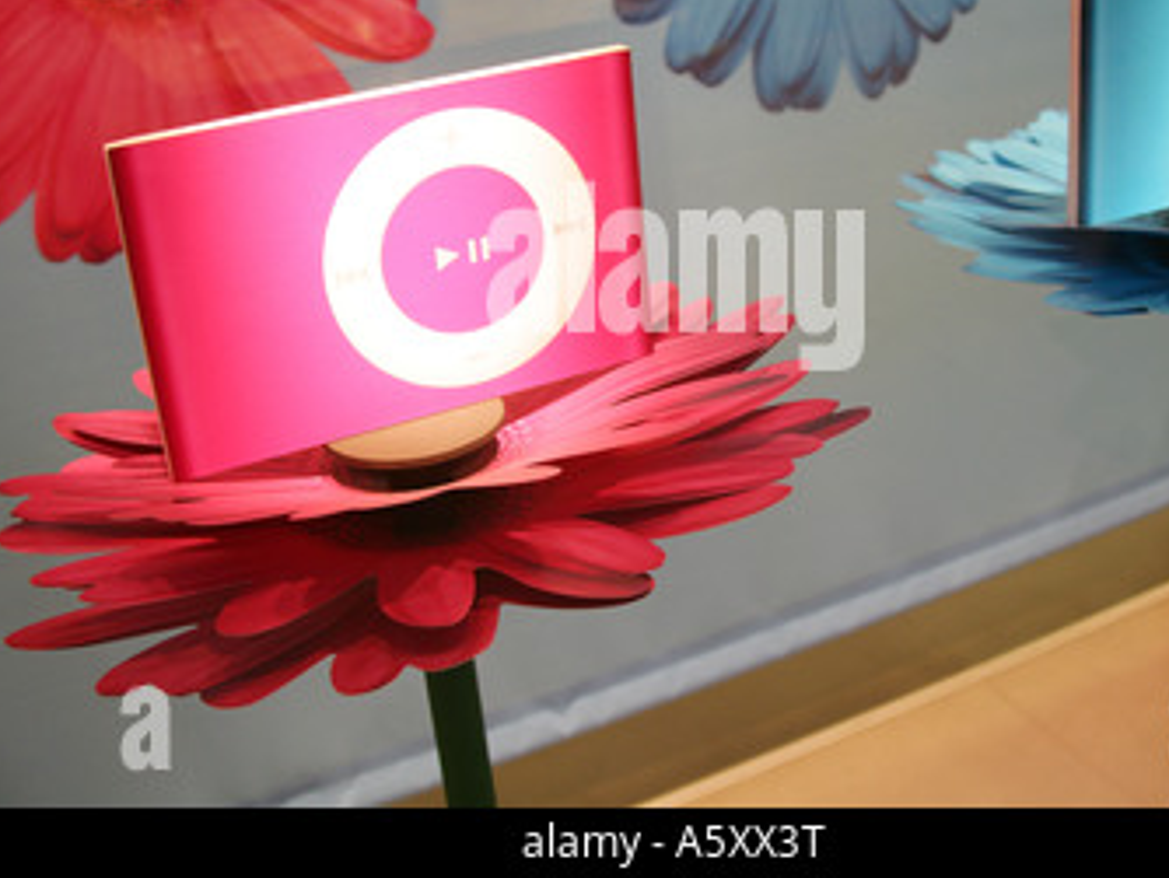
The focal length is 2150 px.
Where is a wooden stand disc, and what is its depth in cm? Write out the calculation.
Location: (421, 439)
Edge pixels: (337, 459), (502, 418)
Size in pixels = sqrt((502 - 337)^2 + (459 - 418)^2) = 170 px
True size: about 9.7 cm
Distance from the camera = focal length * true size / size in pixels = 2150 * 9.7 / 170 = 122.7 cm
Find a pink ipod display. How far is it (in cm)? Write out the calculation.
Location: (376, 253)
Edge pixels: (145, 330), (635, 169)
Size in pixels = sqrt((635 - 145)^2 + (330 - 169)^2) = 516 px
True size: about 28.7 cm
Distance from the camera = focal length * true size / size in pixels = 2150 * 28.7 / 516 = 119.6 cm
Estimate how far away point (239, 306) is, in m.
1.164
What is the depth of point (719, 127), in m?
1.763
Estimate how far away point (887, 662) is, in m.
2.049
